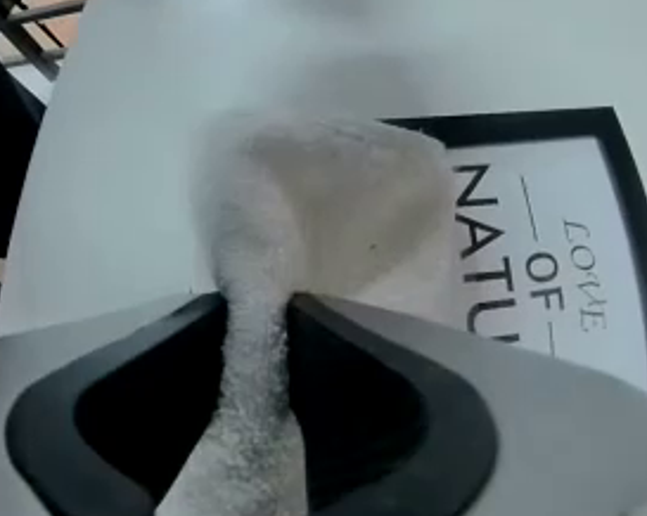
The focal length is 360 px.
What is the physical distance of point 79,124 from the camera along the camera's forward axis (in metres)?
0.173

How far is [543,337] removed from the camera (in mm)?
156

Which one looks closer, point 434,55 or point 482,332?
point 482,332

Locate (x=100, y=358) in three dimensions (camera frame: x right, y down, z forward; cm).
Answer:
(-4.8, 2.5, 7.4)

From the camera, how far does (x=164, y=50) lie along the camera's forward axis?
0.181 m

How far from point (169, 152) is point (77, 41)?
13.5 cm

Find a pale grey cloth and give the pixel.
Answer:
(304, 202)

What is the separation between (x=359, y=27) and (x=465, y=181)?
10.9 cm

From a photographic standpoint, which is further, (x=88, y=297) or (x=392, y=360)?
(x=88, y=297)

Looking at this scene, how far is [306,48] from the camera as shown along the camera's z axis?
7.06 inches

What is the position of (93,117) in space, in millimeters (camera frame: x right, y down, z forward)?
(-137, -76, 174)

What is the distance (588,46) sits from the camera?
0.178 metres

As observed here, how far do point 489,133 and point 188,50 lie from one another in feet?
0.591

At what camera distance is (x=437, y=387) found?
0.074 meters

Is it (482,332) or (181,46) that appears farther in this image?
(181,46)

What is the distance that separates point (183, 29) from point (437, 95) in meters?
0.163

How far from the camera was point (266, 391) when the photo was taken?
0.367 feet

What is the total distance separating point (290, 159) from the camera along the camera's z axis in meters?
0.124
